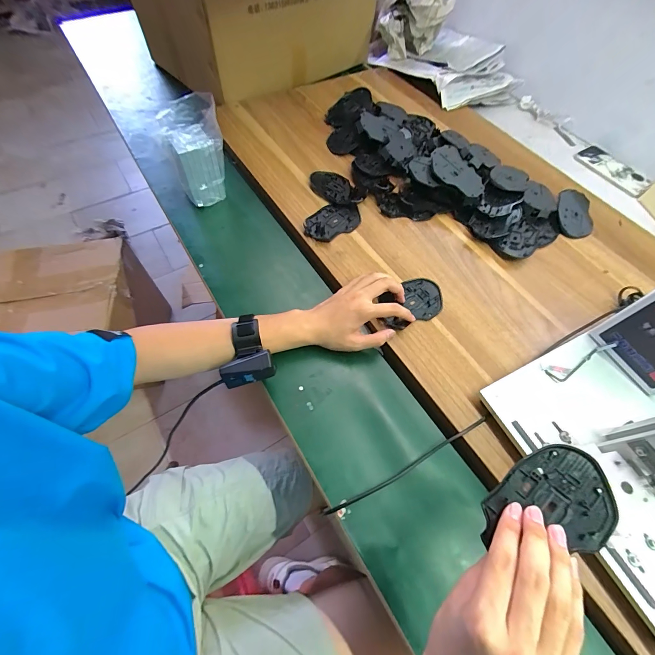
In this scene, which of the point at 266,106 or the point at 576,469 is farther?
the point at 266,106

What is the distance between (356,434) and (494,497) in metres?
0.19

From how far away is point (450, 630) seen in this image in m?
0.24

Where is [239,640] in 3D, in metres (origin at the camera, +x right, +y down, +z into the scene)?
(-0.122, 0.433, 0.448)

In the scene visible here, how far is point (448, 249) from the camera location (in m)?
0.57

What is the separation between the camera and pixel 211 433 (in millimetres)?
1137

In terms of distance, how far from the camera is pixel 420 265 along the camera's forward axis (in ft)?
1.79

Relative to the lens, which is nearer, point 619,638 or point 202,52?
point 619,638

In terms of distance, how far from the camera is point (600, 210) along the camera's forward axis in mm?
660

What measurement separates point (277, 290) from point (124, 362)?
253 millimetres

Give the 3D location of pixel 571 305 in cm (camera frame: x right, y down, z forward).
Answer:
(41.0, -3.6, 54.5)

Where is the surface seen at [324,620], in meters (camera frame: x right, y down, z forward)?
(-0.004, 0.414, 0.459)

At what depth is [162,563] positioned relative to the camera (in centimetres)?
44.5

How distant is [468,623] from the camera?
22.6cm

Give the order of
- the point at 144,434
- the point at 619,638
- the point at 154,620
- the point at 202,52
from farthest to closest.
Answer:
the point at 144,434 > the point at 202,52 > the point at 154,620 > the point at 619,638

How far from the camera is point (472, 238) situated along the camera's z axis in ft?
1.97

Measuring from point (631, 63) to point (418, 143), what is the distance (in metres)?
0.56

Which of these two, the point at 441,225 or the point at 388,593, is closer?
the point at 388,593

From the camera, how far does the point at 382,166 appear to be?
64.4cm

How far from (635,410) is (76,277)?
1.25 metres

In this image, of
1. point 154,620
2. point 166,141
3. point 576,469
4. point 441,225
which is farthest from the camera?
point 441,225

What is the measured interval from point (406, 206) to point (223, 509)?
605 mm

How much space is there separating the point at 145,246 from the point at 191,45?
1006 mm
